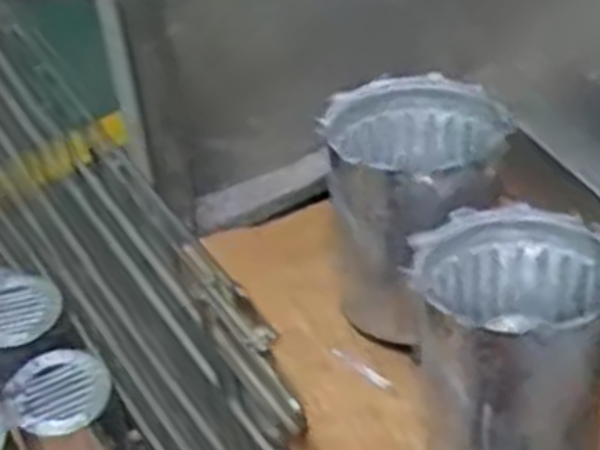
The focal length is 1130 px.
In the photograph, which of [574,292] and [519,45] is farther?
[519,45]

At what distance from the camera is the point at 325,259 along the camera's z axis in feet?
2.188

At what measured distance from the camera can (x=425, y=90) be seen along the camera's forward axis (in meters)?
0.608

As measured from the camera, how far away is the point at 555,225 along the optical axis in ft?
1.744

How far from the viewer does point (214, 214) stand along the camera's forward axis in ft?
2.441

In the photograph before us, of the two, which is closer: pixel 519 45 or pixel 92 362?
pixel 519 45

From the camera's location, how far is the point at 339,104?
603 millimetres

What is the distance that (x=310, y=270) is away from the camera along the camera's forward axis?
66.1 centimetres

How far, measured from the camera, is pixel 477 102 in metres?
0.602

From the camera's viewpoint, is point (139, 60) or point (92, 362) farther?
point (92, 362)

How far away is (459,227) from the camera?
0.537 metres

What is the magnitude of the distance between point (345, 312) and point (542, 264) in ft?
0.408

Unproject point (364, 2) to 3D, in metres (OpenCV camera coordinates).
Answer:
(0.040, -0.137, 0.705)

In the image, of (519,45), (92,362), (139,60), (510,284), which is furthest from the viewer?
(92,362)

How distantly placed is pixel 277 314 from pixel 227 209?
4.99 inches

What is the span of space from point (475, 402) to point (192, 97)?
265mm

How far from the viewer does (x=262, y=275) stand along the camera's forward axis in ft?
2.179

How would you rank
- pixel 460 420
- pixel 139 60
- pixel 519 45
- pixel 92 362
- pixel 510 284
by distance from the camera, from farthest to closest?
1. pixel 92 362
2. pixel 519 45
3. pixel 139 60
4. pixel 510 284
5. pixel 460 420

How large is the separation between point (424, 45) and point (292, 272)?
198 mm

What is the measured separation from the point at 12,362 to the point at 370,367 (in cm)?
47.3

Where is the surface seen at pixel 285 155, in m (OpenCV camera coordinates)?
(-0.009, -0.045, 0.747)

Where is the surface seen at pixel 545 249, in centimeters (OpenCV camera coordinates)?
(11.8, 1.2, 54.2)

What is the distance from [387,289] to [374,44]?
19.1cm
